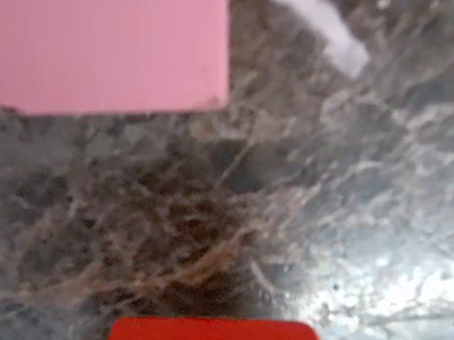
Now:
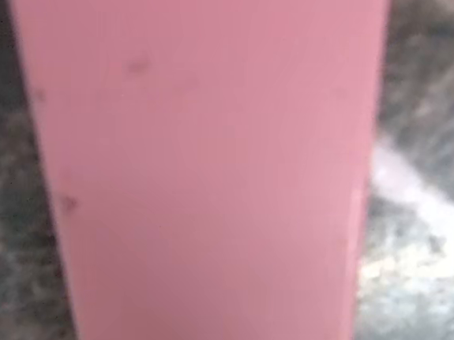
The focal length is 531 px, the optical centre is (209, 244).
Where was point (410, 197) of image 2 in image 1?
out of view
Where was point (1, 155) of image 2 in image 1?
out of view
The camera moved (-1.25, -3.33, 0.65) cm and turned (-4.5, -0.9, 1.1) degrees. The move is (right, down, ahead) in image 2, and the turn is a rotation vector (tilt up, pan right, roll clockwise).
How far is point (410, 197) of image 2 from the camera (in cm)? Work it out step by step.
In image 1: out of view, so can't triangulate
Depth ~ 6.5 cm
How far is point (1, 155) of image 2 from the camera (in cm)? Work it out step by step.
In image 1: out of view, so can't triangulate
Depth ~ 6.1 cm
